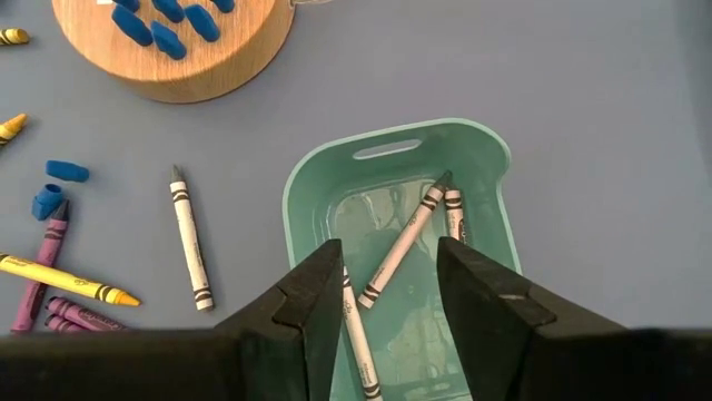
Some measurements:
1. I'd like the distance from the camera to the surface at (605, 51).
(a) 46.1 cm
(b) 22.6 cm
(b)
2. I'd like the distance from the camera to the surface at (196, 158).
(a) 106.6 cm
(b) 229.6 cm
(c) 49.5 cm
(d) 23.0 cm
(d)
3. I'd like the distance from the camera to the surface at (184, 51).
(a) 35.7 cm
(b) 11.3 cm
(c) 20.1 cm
(c)
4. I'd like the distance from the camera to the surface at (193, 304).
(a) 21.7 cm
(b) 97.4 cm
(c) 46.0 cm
(a)
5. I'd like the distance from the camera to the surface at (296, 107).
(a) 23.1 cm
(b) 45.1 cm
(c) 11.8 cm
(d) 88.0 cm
(a)
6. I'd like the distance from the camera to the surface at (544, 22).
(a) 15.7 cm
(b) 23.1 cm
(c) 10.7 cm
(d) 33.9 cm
(b)
